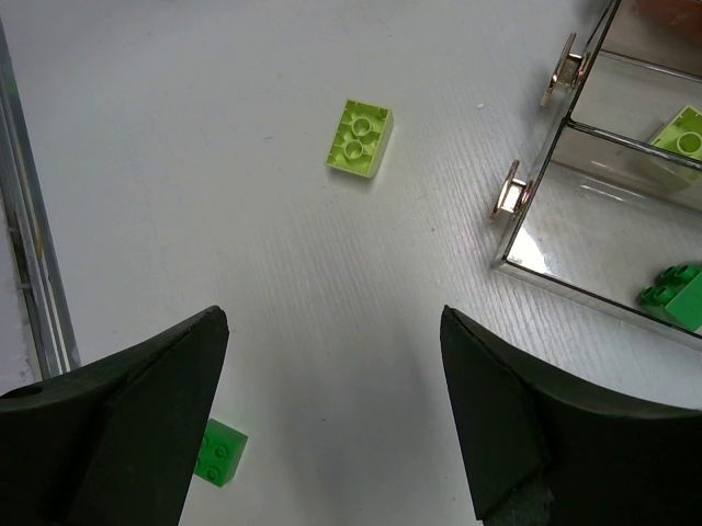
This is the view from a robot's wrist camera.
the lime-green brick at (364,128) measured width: 34 mm
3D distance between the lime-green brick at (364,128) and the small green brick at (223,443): 238 mm
